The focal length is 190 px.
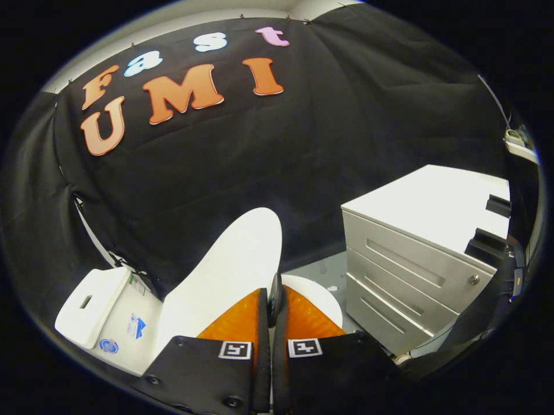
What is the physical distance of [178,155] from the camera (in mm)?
830

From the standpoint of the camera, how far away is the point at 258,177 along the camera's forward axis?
99.3 cm

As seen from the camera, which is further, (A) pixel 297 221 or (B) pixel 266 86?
(A) pixel 297 221

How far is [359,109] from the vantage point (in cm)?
93.5

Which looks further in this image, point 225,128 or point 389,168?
point 389,168

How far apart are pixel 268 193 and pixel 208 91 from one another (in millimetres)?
745

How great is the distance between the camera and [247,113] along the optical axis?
0.831m

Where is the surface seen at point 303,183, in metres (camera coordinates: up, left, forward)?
(0.160, -0.154, 1.072)

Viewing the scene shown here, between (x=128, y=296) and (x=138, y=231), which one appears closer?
(x=128, y=296)

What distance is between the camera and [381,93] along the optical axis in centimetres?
89.7

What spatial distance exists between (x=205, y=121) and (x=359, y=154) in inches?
36.64

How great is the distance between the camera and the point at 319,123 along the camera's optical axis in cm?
93.5

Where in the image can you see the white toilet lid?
(224, 271)

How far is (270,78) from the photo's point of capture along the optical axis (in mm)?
764

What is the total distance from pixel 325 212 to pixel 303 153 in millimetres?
462

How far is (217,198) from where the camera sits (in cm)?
98.8

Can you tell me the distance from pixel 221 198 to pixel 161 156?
0.436m

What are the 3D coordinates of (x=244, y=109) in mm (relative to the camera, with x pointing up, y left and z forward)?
(579, 161, 815)
